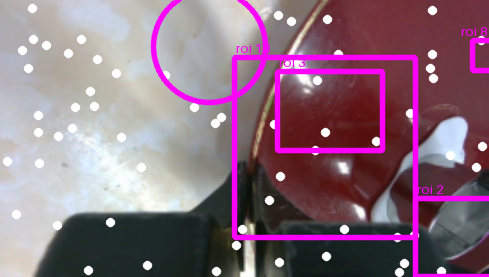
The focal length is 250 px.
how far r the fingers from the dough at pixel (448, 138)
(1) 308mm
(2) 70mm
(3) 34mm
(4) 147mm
(4)
